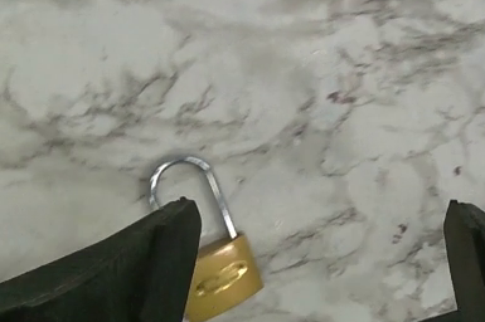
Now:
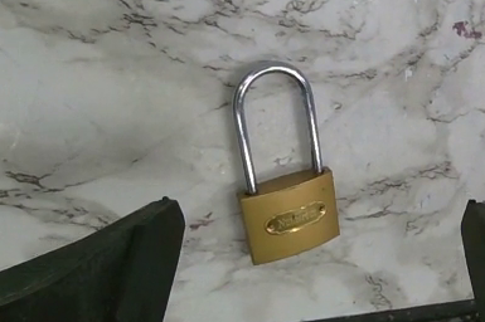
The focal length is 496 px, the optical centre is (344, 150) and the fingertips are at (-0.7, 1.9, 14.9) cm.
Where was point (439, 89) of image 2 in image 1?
[328, 150]
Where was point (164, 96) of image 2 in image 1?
[89, 199]
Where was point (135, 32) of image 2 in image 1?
[57, 152]
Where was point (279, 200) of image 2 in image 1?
[203, 266]
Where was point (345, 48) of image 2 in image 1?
[237, 132]
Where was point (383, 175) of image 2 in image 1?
[295, 229]
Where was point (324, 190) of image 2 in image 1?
[241, 251]
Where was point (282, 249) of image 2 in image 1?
[214, 308]
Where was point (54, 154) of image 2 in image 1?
[2, 263]
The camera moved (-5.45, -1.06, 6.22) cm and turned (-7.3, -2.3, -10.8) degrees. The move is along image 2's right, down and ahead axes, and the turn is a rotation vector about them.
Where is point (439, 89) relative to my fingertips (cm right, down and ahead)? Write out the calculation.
Same point in image 1: (328, 150)
Lens distortion: small
Corrected for the turn = (328, 150) rotated by (7.3, 2.3, 10.8) degrees = (354, 86)
Parallax in x = 354 - 439 = -85 px
Pixels from centre = 354 - 344 = 10 px
Depth = (focal length * move right - pixels from centre * move ahead) / parallax = (496 * (-5.45) - 10 * 6.22) / (-85) = (-2703.2 - 62.2) / (-85) = -2765.4 / (-85) = 32.5 cm
Right of the camera = (x - centre x) * depth / focal length = (439 - 344) * 32.5 / 496 = 6.2 cm
Down from the camera = (y - centre y) * depth / focal length = (89 - 150) * 32.5 / 496 = -4.0 cm
Offset = (right, down, depth) - fingertips = (6.2, -4.0, 32.5) - (-0.7, 1.9, 14.9) = (6.9, -5.9, 17.6) cm
Would the fingertips close on that exact spot? no
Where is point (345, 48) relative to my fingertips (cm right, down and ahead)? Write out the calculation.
Same point in image 1: (237, 132)
Lens distortion: small
Corrected for the turn = (237, 132) rotated by (7.3, 2.3, 10.8) degrees = (267, 51)
Parallax in x = 267 - 345 = -78 px
Pixels from centre = 267 - 344 = -77 px
Depth = (focal length * move right - pixels from centre * move ahead) / parallax = (496 * (-5.45) - (-77) * 6.22) / (-78) = (-2703.2 - (-478.94)) / (-78) = -2224.26 / (-78) = 28.5 cm
Right of the camera = (x - centre x) * depth / focal length = (345 - 344) * 28.5 / 496 = 0.1 cm
Down from the camera = (y - centre y) * depth / focal length = (48 - 150) * 28.5 / 496 = -5.9 cm
Offset = (right, down, depth) - fingertips = (0.1, -5.9, 28.5) - (-0.7, 1.9, 14.9) = (0.8, -7.8, 13.6) cm
Would the fingertips close on that exact spot? no
